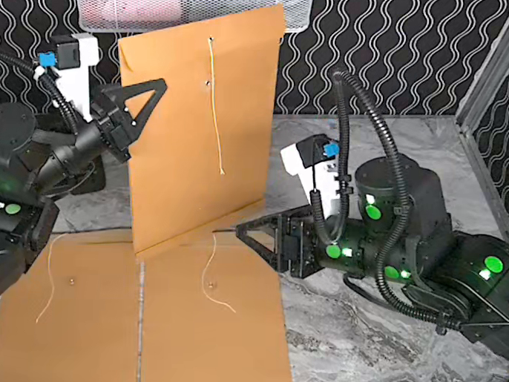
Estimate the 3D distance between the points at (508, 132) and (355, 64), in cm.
33.5
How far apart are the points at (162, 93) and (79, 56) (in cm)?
11.9
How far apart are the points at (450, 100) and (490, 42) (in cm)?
16.1
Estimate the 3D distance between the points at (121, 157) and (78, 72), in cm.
10.4
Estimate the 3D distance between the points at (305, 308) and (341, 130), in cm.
48.3
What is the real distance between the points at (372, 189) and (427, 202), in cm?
4.8
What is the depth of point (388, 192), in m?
0.48
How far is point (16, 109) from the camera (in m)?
0.55
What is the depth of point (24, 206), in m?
0.59
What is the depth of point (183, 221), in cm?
80.7
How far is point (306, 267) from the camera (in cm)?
56.9
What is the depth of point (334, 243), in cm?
56.7
